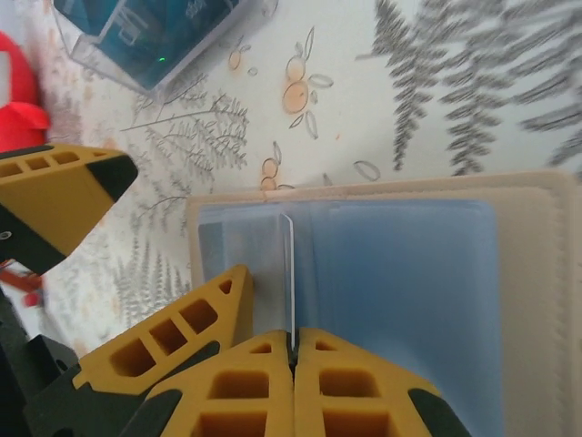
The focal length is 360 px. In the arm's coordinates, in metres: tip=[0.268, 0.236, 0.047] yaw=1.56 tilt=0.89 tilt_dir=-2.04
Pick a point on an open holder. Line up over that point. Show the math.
Open holder: pixel (409, 291)
Where the gripper would land: (357, 320)
Error right in the image ~ 0.017 m
Error up in the image ~ 0.013 m
Image right, in the arm's axes = (cos(yaw), sin(yaw)) = (cos(1.56), sin(1.56)) = (0.011, 1.000)
Image up, in the arm's axes = (-sin(yaw), cos(yaw)) = (-1.000, 0.011)
Move = error right * image right + error up * image up = 0.017 * (0.011, 1.000) + 0.013 * (-1.000, 0.011) = (-0.013, 0.017) m
Goal = tip + move = (0.268, 0.236) + (-0.013, 0.017) = (0.255, 0.253) m
Distance to move = sqrt((-0.013)**2 + 0.017**2) = 0.021 m
Lined up before moving (within 0.02 m)? 0.021 >= 0.02, so no
